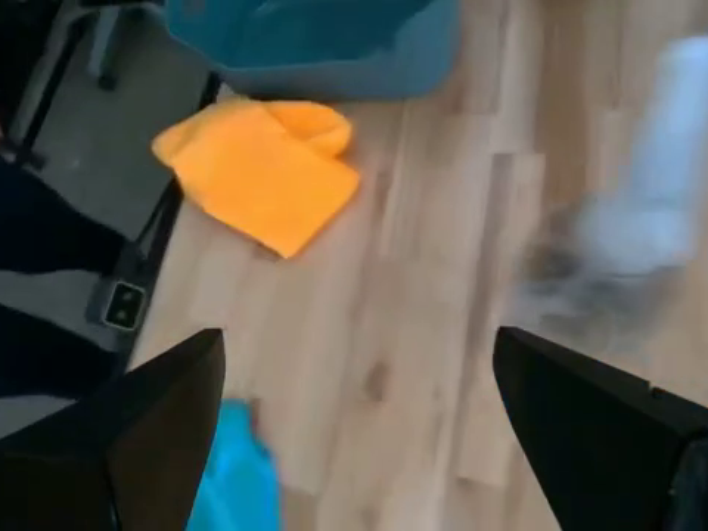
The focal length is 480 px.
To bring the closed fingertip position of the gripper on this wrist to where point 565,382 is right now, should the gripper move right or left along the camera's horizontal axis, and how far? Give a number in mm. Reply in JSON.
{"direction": "right", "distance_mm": 33}

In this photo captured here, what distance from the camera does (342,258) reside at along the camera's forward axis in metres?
0.45

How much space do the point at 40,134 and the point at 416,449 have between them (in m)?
2.17

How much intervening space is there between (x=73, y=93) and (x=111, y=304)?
1.94 metres

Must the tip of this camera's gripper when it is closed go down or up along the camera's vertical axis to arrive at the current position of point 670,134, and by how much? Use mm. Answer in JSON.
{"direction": "up", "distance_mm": 60}

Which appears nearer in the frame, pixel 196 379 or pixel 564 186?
pixel 196 379

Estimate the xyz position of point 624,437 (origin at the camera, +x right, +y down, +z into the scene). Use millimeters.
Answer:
(38, 24, 69)

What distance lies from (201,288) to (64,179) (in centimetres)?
167.6

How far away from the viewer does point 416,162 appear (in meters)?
0.47

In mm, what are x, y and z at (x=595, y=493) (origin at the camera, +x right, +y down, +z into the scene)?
(37, 35, 76)

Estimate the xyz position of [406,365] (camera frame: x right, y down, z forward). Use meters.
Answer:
(0.043, 0.084, 0.407)

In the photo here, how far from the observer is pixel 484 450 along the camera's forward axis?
371 mm

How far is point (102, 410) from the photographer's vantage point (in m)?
0.06

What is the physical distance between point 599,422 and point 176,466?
0.07 metres

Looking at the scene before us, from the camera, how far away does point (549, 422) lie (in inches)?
3.43

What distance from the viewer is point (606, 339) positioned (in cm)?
37.6

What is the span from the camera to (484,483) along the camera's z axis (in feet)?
1.19

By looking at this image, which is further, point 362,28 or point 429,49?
point 362,28

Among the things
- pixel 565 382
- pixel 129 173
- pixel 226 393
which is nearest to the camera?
pixel 565 382

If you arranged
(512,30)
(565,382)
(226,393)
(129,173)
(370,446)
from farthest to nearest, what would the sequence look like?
1. (129,173)
2. (512,30)
3. (226,393)
4. (370,446)
5. (565,382)

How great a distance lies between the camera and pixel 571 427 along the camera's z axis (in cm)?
8.1

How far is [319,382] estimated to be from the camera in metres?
0.42

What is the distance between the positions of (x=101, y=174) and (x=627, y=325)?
1839 mm

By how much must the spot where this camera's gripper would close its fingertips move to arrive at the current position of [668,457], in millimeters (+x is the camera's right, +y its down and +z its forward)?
(37, 5, -47)

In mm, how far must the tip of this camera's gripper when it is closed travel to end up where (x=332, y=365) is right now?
320

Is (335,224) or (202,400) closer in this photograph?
(202,400)

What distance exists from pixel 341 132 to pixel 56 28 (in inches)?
87.03
